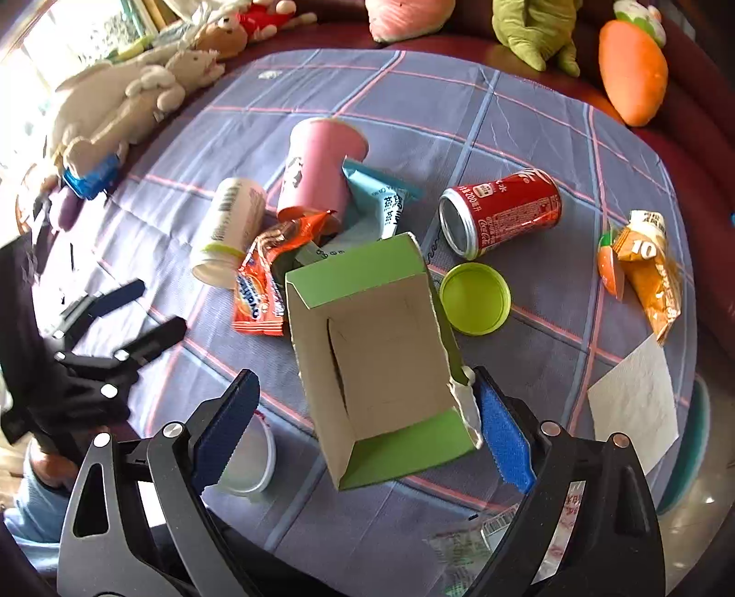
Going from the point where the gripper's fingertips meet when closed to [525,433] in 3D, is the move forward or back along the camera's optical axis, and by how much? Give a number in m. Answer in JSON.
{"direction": "back", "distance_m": 0.063}

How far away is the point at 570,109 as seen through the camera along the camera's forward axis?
0.278 metres

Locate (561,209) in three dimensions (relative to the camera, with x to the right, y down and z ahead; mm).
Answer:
(158, -69, 177)

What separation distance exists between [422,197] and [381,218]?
0.065 m

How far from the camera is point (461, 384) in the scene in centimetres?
10.3

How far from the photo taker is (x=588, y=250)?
0.207 meters

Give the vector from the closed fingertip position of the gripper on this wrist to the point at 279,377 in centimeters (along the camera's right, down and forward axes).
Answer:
(-6.6, 2.6, 7.4)

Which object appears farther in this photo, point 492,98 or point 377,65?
point 377,65

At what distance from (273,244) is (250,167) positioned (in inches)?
6.99

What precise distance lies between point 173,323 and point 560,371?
0.276 metres

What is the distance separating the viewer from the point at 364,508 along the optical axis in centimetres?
16.4

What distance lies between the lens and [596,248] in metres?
0.206

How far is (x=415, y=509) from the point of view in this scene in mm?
159

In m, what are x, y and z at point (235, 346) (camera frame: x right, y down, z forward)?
(-0.106, 0.042, 0.216)

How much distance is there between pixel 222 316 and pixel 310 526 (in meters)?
0.191

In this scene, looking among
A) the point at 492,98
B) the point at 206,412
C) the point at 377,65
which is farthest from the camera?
the point at 377,65

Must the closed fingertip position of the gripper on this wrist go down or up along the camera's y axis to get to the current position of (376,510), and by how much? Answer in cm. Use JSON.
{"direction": "down", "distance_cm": 12.0}

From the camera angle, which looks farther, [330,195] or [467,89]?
[467,89]

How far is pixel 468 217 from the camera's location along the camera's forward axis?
171 millimetres

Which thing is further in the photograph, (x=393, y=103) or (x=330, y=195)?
(x=393, y=103)

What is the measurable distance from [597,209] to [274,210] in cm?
34.6

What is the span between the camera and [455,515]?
153 mm

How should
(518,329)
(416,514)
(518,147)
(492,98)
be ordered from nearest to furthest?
(416,514), (518,329), (518,147), (492,98)

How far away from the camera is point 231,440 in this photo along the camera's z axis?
80 millimetres

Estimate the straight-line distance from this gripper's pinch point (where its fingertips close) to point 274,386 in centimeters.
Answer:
10.5

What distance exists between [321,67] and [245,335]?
1.511ft

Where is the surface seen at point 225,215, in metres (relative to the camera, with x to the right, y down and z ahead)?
(-0.111, -0.065, 0.202)
